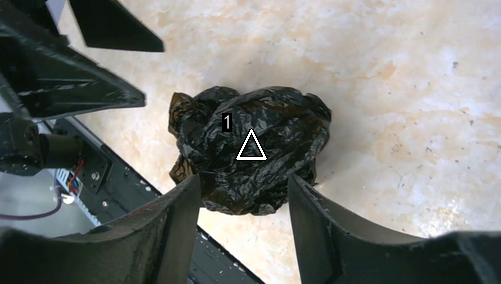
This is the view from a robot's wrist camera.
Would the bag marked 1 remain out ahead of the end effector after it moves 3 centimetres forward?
Yes.

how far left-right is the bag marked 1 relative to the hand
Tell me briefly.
Best guess: 0.5 centimetres right.

